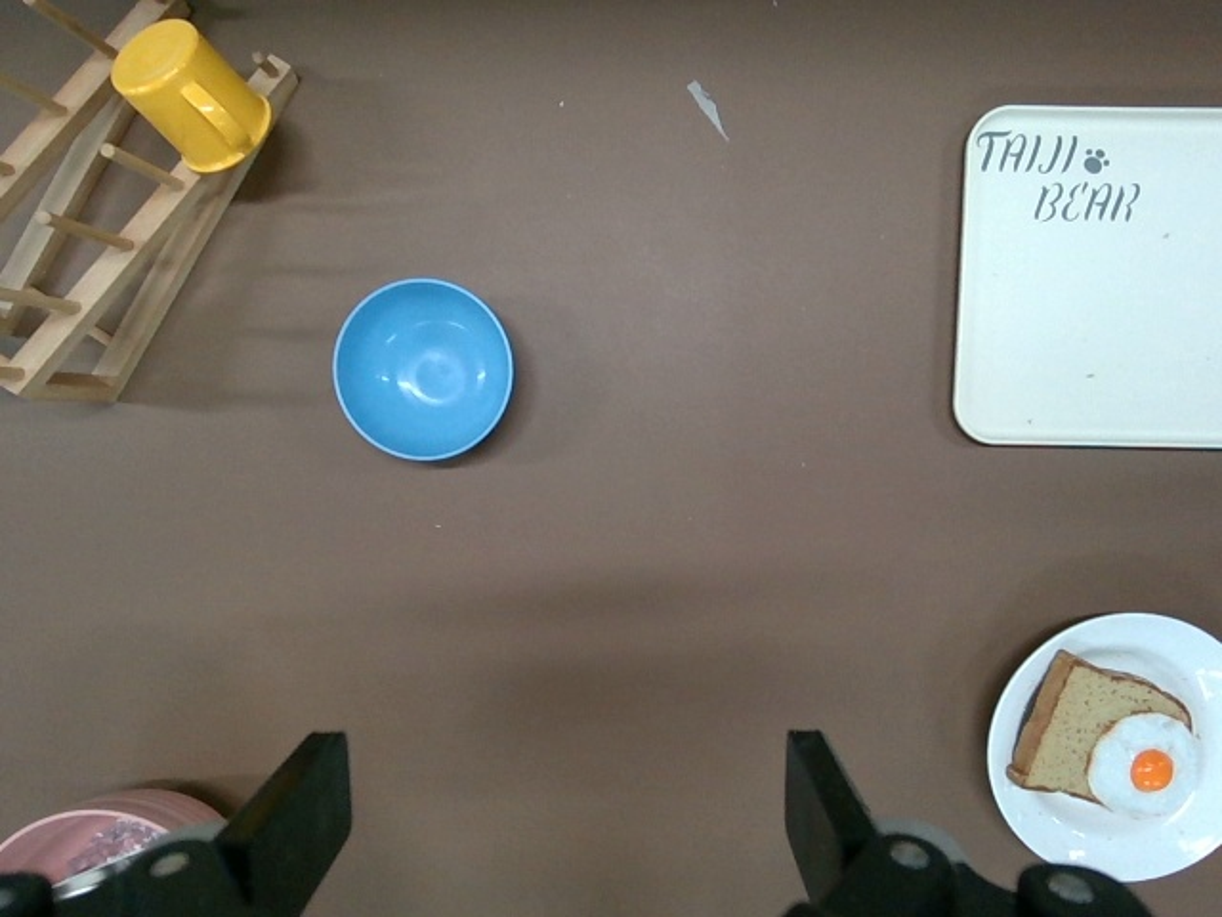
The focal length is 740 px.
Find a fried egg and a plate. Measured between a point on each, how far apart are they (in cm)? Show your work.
Fried egg: at (1142, 768), depth ≈ 57.4 cm
Plate: at (1089, 344), depth ≈ 59.1 cm
Difference in the image plane ≈ 33.6 cm
Depth difference = 59.1 - 57.4 = 1.7 cm
Distance = √(difference in the image plane² + depth difference²) = √(33.6² + 1.7²) = 33.6 cm
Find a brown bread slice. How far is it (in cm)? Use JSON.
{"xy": [1083, 698], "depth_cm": 57.6}
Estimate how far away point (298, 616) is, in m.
0.61
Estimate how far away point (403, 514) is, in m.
0.61
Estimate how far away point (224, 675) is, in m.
0.62
